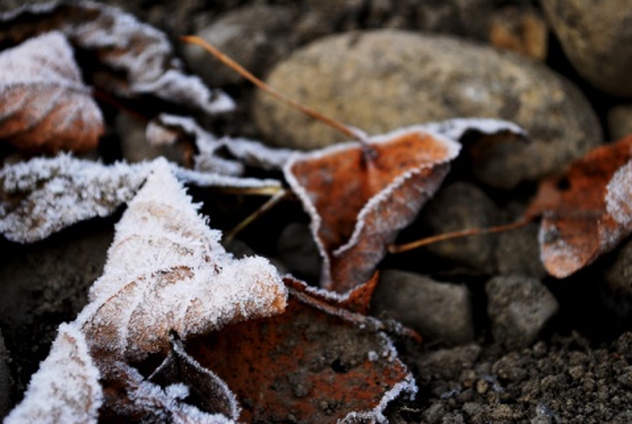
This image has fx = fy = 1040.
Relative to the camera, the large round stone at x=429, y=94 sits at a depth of 10.6 inches.
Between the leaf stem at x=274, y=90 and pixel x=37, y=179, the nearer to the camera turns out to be pixel x=37, y=179.
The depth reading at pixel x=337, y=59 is 11.1 inches.
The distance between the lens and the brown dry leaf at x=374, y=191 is 9.8 inches.
